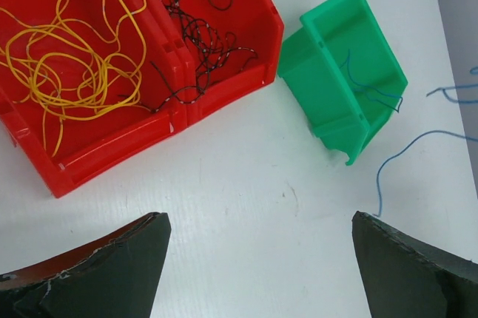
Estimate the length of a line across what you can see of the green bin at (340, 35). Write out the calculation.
Actual span ≈ 13.3 cm
Edge pixels: (300, 105), (391, 51)
Span in the image = sqrt((391 - 300)^2 + (105 - 51)^2) = 106 px
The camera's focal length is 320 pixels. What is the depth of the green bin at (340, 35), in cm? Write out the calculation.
Depth = focal length * actual span / span in the image = 320 * 13.3 / 106 = 40.2 cm
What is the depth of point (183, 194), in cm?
31.2
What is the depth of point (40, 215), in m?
0.24
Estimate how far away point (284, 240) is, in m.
0.37
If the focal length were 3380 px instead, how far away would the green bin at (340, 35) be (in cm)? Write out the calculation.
Depth = focal length * actual span / span in the image = 3380 * 13.3 / 106 = 424.1 cm
